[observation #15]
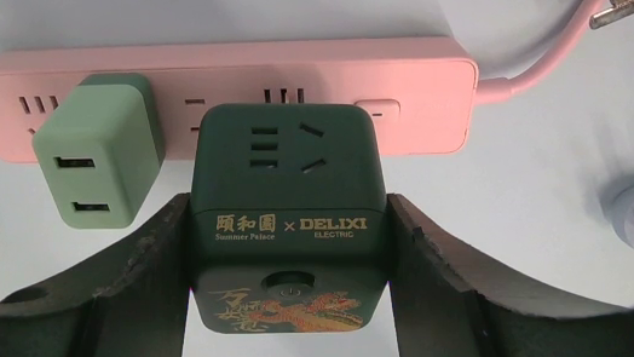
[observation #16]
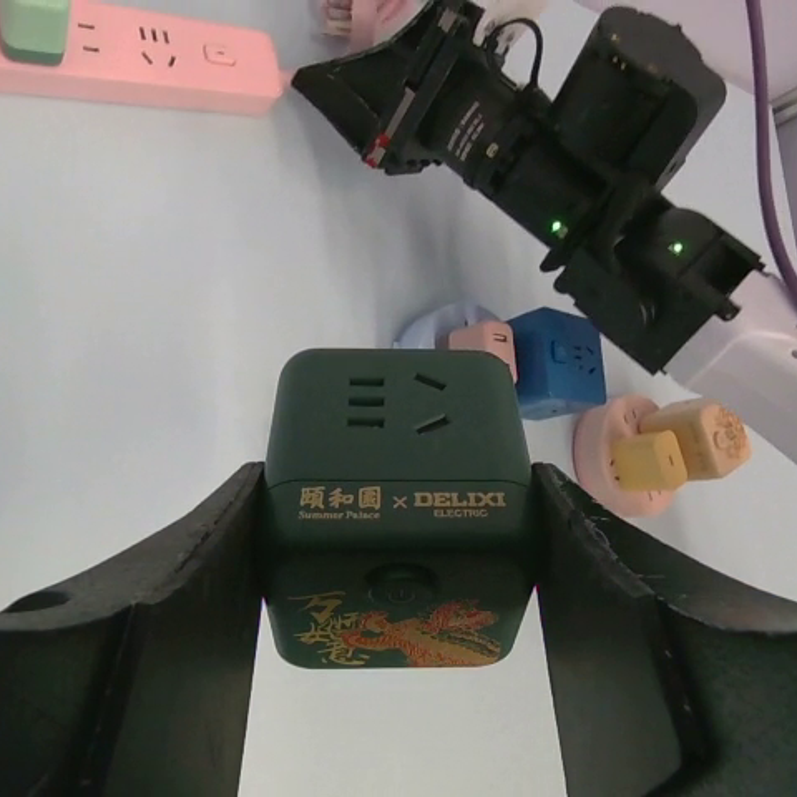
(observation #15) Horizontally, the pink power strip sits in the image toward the right.
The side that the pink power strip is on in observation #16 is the left.
